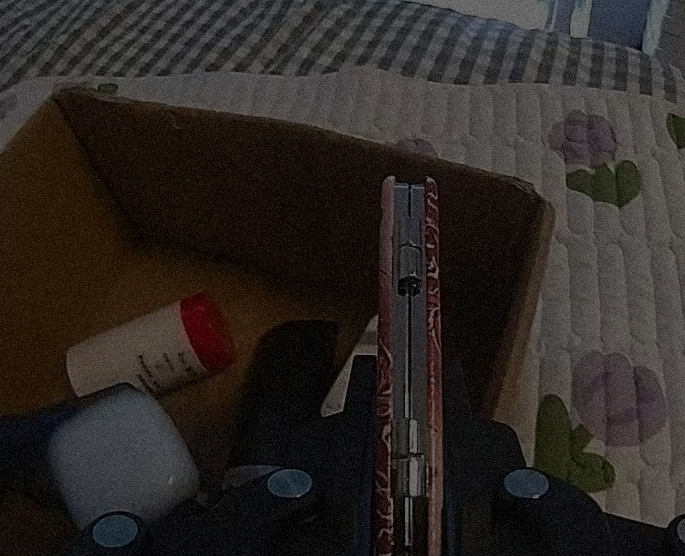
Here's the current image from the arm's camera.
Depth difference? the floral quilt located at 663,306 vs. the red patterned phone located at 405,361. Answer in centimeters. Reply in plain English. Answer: The range offset of the floral quilt located at 663,306 beyond the red patterned phone located at 405,361 is 14.5 cm.
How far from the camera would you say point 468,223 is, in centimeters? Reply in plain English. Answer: Point 468,223 lies at roughly 19.0 cm from the camera.
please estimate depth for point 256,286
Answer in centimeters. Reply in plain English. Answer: Point 256,286 appears at a camera distance of 28.0 cm.
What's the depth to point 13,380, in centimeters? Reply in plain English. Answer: The z-distance from the camera to point 13,380 is 24.1 cm.
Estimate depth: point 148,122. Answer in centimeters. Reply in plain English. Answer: Point 148,122 is at a depth of 21.5 cm.
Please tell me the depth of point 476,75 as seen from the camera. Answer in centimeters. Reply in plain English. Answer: In camera coordinates, point 476,75 has a depth of 35.3 cm.
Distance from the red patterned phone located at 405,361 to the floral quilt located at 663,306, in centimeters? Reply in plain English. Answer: The straight-line distance between the floral quilt located at 663,306 and the red patterned phone located at 405,361 is 20.3 cm.
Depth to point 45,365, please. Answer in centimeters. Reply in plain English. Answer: The depth at point 45,365 is 26.1 cm.
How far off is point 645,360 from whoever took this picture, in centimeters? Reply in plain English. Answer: The distance between the camera and point 645,360 comes out to 22.8 cm.
